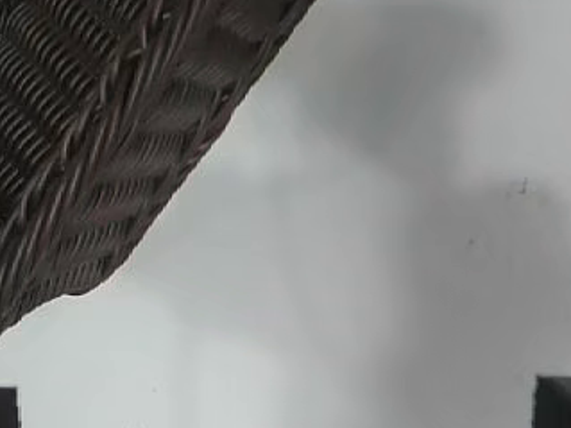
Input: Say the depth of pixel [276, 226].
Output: 34.1 cm
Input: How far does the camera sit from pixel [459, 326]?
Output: 30.5 cm
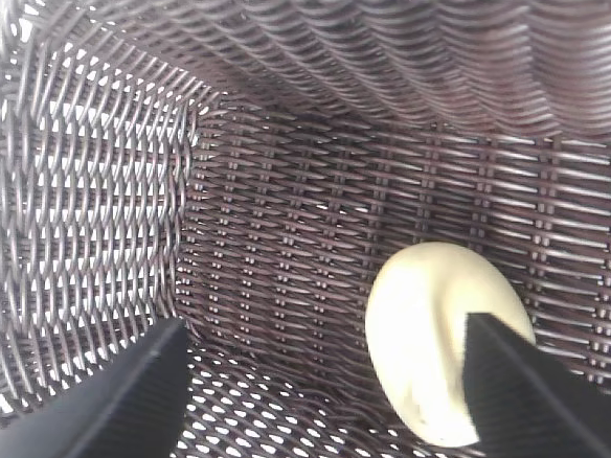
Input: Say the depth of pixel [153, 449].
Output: 10.1 cm
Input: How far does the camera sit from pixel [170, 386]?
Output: 10.9 cm
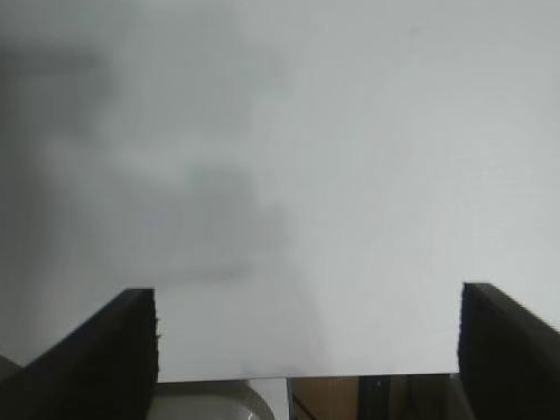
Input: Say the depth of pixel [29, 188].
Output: 33.5 cm
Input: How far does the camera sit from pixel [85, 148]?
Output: 32.7 cm
